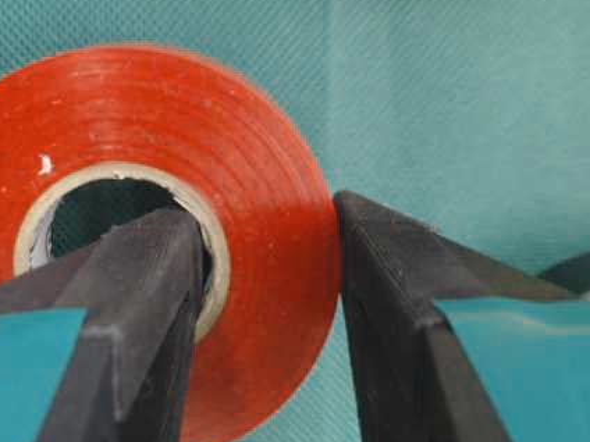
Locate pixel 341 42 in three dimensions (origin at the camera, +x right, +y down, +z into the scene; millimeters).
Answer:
(9, -34, 167)

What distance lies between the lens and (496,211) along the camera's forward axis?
0.18 meters

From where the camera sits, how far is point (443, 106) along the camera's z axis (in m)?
0.17

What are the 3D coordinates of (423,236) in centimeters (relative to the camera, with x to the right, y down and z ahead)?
(1.7, 0.2, 12.1)

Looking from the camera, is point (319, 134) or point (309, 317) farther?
point (319, 134)

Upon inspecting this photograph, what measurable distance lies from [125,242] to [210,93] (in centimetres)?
2.4

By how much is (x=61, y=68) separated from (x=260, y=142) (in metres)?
0.03

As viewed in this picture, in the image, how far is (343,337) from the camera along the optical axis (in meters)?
0.18

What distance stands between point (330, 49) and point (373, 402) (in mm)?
73

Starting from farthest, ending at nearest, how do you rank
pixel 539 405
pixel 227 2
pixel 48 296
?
pixel 227 2 → pixel 48 296 → pixel 539 405

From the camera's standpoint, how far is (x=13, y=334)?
8.6 centimetres

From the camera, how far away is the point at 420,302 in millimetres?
96

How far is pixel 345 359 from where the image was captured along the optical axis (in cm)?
18.0

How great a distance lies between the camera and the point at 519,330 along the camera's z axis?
87 millimetres

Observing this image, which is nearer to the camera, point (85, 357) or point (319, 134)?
point (85, 357)

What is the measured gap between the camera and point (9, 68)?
0.16 meters

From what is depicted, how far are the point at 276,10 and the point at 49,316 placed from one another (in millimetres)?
91

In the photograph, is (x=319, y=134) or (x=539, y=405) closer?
(x=539, y=405)

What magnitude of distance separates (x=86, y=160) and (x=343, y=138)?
61mm

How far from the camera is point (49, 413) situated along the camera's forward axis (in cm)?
7.5

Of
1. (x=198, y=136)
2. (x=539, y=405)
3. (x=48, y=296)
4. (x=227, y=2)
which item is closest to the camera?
(x=539, y=405)

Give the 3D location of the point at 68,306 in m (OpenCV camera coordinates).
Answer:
(-0.025, 0.010, 0.097)

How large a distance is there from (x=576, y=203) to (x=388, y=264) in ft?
0.28
